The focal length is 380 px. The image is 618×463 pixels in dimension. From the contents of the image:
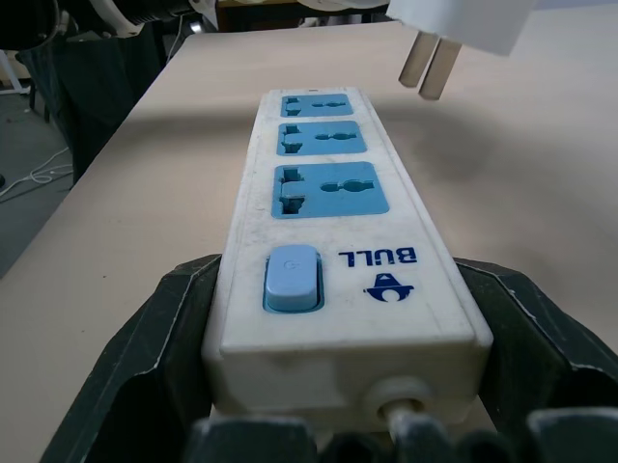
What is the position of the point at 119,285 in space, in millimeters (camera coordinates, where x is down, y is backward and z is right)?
(20, -140, -68)

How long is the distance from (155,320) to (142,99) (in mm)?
319

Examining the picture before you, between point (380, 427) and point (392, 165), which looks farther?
point (392, 165)

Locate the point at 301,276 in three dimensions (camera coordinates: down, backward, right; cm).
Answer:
(0.9, -7.6, 0.0)

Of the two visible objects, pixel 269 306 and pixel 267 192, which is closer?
pixel 269 306

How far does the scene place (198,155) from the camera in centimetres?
23.1

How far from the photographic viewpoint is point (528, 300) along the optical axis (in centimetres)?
6.6

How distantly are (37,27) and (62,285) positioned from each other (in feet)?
0.593

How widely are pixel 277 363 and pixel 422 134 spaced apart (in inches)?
7.84

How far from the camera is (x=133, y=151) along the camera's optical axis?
24.1cm

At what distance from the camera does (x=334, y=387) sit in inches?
2.78

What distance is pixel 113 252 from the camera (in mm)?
157

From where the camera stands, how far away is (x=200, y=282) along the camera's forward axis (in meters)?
0.074

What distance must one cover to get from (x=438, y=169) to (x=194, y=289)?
0.529 feet

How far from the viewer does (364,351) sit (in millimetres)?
67

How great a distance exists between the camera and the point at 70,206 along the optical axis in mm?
188

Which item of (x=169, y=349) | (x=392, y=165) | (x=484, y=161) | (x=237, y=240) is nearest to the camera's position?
(x=169, y=349)

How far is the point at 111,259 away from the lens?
153 mm

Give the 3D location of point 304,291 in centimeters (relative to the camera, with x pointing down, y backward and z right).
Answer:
(1.1, -7.2, 0.0)

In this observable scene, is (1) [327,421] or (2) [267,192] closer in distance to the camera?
(1) [327,421]

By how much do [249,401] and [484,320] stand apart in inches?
1.84

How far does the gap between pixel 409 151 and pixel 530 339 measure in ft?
0.549

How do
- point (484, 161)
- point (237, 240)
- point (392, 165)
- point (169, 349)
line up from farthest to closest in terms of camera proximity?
1. point (484, 161)
2. point (392, 165)
3. point (237, 240)
4. point (169, 349)
